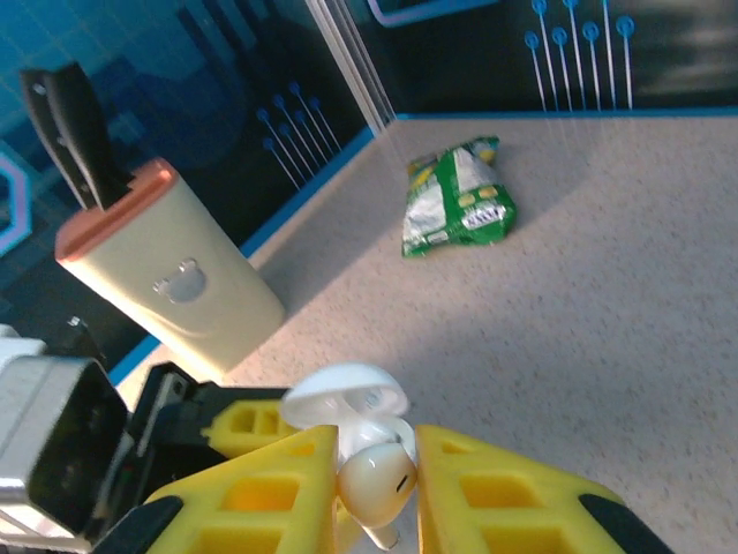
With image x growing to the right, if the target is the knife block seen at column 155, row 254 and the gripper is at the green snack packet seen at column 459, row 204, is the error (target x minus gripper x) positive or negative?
negative

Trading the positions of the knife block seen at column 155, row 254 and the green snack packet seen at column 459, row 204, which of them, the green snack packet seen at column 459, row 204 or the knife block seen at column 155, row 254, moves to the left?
the green snack packet

